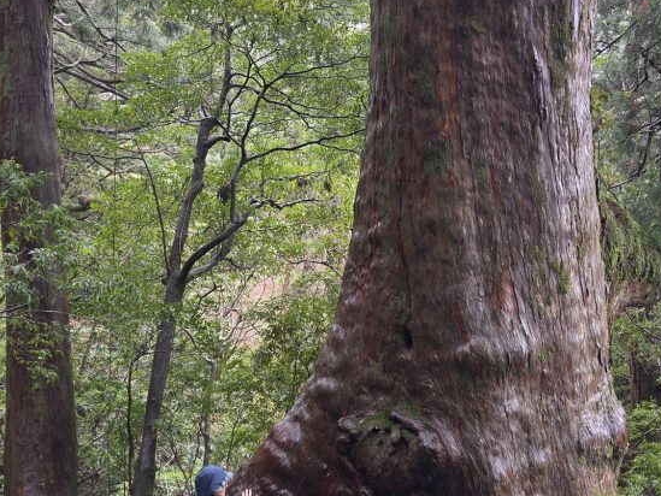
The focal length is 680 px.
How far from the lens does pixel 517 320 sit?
13.5 feet

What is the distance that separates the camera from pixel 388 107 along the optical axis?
15.8 feet

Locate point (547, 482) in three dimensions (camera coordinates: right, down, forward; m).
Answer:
(1.27, 1.38, 3.90)

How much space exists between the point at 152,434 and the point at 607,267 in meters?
5.08

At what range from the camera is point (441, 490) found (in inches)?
158

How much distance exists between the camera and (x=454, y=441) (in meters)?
3.99

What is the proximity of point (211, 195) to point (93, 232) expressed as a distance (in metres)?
1.84

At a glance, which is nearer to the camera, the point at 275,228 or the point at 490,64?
the point at 490,64

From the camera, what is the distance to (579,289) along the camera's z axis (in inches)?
173

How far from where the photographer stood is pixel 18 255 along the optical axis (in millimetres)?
6080

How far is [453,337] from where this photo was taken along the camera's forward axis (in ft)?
13.6

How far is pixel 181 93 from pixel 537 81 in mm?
4414

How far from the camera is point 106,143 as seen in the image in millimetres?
8972

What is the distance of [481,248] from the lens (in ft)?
14.0

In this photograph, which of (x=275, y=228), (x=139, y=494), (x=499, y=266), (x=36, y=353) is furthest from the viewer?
(x=275, y=228)

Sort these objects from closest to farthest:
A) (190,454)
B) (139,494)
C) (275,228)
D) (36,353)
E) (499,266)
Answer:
1. (499,266)
2. (36,353)
3. (139,494)
4. (275,228)
5. (190,454)

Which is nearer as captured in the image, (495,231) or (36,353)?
(495,231)

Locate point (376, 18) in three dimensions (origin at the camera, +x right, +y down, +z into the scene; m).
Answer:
(0.33, -1.67, 5.15)

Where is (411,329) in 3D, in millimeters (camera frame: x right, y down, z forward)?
(516, 527, 4333)

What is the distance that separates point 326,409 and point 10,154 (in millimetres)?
4479

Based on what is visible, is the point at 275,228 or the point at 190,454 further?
the point at 190,454

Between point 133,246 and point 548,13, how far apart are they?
6.49 meters

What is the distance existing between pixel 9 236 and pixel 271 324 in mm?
3004
